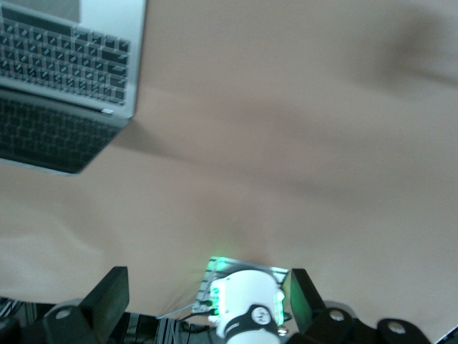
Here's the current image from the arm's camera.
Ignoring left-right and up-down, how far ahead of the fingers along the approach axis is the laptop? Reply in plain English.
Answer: Around 27.9 centimetres to go.
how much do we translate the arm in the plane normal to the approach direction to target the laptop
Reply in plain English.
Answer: The move is 22.9 centimetres to the left and 21.2 centimetres up.
